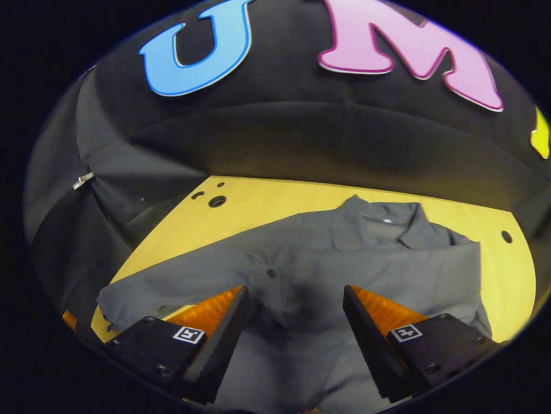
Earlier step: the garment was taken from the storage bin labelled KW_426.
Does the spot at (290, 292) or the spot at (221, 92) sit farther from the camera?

The spot at (221, 92).

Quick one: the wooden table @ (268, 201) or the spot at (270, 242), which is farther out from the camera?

The wooden table @ (268, 201).

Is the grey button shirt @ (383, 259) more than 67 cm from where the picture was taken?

No.

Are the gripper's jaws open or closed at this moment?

They are open.

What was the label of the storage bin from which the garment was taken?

KW_426

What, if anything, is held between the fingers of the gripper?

Nothing is held between the gripper's fingers.

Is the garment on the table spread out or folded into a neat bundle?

The garment is spread out across the table.

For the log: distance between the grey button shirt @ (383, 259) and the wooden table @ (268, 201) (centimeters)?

32.4 cm.

